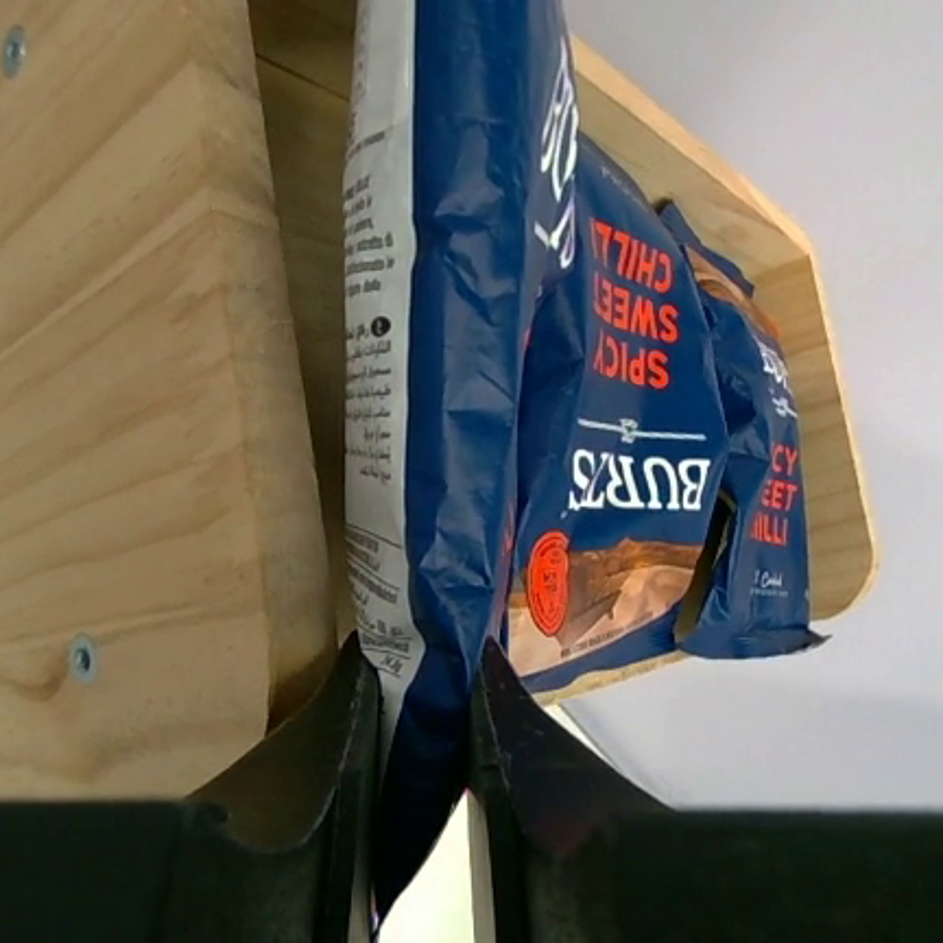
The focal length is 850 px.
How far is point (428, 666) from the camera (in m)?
0.114
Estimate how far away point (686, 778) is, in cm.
111.8
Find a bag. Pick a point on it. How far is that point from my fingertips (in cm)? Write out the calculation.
Where the fingertips would meet: at (431, 642), depth: about 14.9 cm
Bag: at (621, 398), depth: about 26.3 cm
Forward = object depth - fingertip depth = 26.3 - 14.9 = 11.4 cm
Right of the fingertips: about 5.7 cm
Down from the fingertips: about -6.1 cm
Distance = sqrt(forward^2 + right^2 + down^2) = sqrt(11.4^2 + 5.7^2 + (-6.1)^2) = 14.1 cm
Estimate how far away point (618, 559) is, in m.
0.275
